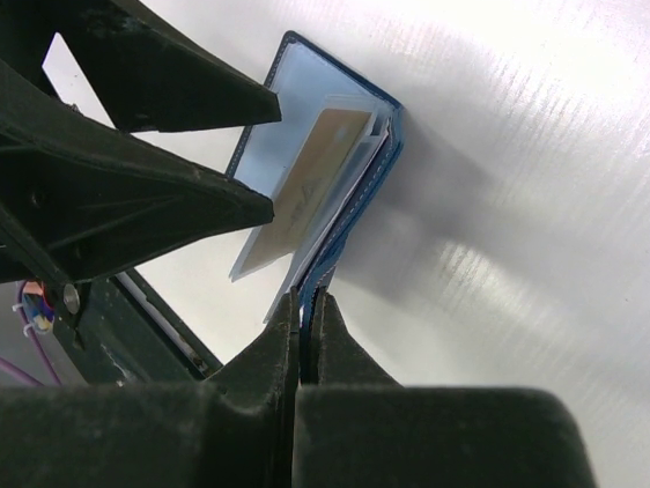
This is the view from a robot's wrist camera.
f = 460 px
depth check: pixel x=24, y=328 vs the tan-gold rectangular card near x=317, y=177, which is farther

Pixel x=24, y=328.

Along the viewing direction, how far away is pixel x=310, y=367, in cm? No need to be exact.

Its depth is about 9 cm.

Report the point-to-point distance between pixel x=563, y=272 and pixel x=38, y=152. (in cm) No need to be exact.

Best guess: 19 cm.

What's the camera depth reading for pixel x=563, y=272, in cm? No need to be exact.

It's roughly 18 cm from the lens.

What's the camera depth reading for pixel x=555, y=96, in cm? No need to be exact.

Roughly 17 cm from the viewpoint.

